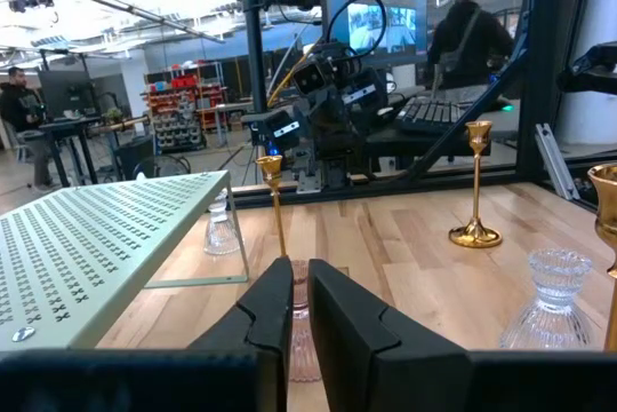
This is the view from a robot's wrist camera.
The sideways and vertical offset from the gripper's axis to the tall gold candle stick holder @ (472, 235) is 24 centimetres to the right and 13 centimetres down.
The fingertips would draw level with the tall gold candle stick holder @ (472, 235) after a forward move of 32 centimetres.
